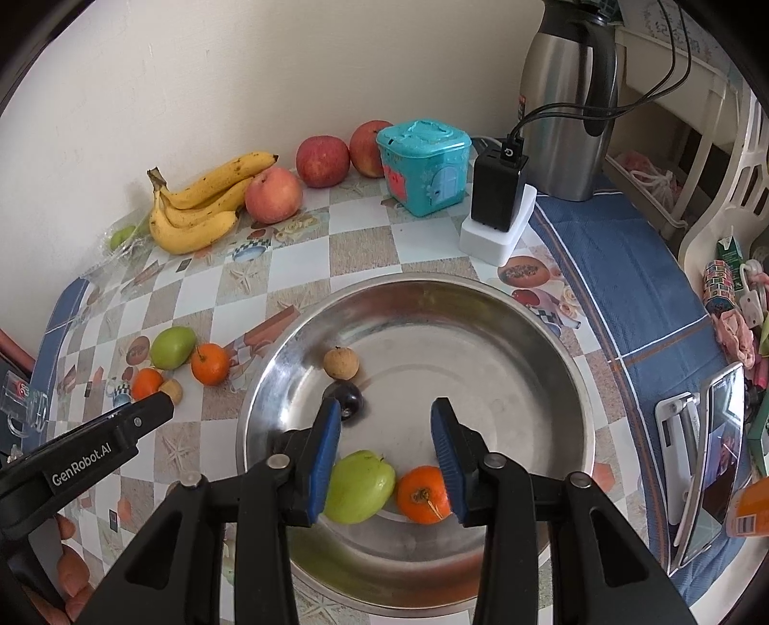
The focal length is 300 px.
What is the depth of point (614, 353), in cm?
19.5
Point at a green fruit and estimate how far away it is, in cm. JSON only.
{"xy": [358, 485], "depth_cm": 14.9}
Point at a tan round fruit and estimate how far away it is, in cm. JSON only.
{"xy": [341, 363], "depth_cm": 20.4}
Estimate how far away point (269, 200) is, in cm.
29.6
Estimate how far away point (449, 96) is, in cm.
33.2
